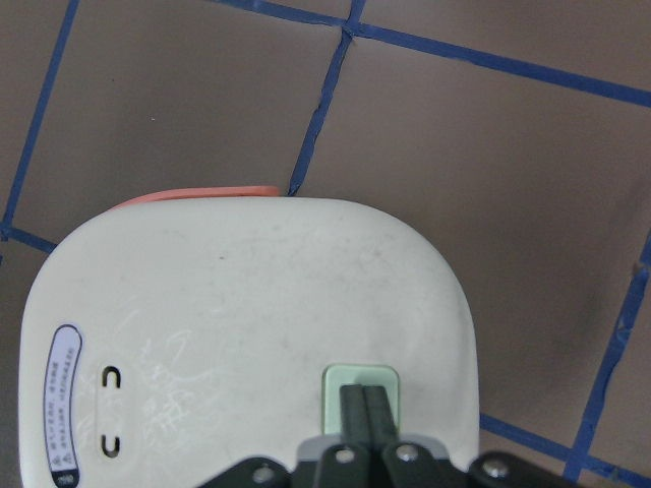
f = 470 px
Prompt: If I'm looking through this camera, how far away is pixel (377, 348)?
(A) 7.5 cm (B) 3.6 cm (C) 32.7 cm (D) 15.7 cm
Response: D

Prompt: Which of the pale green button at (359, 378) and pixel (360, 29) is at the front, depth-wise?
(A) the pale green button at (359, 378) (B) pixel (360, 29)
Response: A

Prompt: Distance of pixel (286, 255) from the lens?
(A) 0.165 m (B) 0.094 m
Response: A

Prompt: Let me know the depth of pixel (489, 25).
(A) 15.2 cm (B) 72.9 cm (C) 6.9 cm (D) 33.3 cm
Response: D

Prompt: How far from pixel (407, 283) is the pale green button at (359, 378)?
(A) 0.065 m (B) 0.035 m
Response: B

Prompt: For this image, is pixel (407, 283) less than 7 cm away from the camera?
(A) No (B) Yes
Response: A

